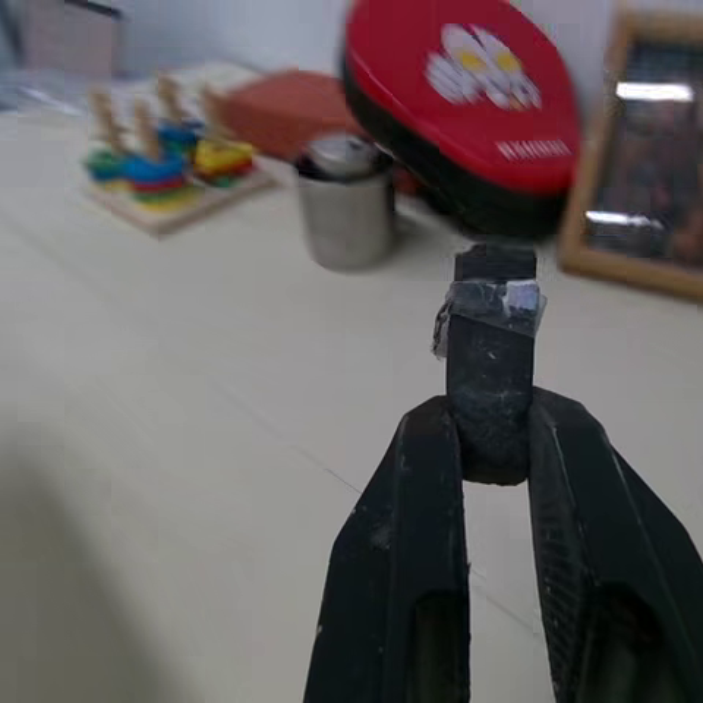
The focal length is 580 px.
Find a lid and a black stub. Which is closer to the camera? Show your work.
Lid: at (340, 154), depth ≈ 41.3 cm
Black stub: at (489, 359), depth ≈ 9.4 cm
Compare the depths: 9.4 < 41.3
Closer to the camera: black stub
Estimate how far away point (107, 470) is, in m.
0.302
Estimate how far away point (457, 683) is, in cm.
6.1
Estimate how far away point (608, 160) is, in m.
0.433
